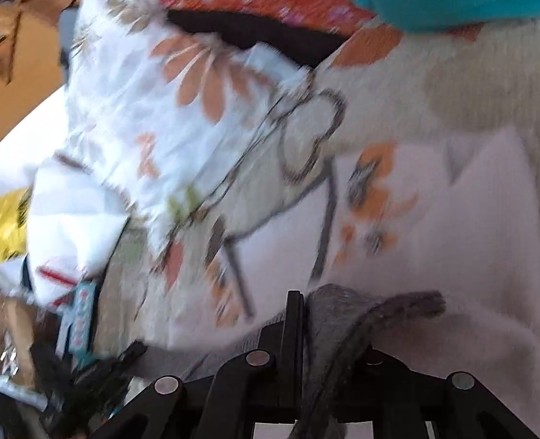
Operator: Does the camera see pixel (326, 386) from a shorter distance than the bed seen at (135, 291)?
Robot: Yes.
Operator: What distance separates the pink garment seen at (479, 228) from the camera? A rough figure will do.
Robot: Approximately 122 millimeters.
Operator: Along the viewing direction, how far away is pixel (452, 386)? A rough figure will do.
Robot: About 56 millimeters.
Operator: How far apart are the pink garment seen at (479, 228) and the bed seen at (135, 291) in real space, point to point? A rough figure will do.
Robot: 697 millimeters
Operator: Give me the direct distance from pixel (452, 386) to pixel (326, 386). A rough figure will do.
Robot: It's about 35 millimeters.
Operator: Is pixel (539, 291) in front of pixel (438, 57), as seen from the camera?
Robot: Yes.
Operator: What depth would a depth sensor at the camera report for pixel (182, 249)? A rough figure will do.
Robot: It's roughly 484 millimeters from the lens.
